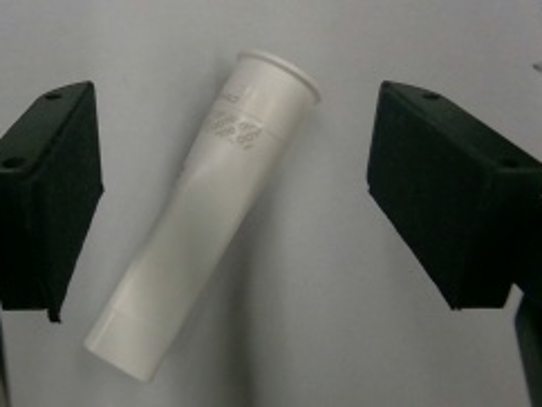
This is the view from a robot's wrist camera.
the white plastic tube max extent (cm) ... 9.0
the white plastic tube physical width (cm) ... 2.0
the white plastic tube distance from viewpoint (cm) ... 12.8
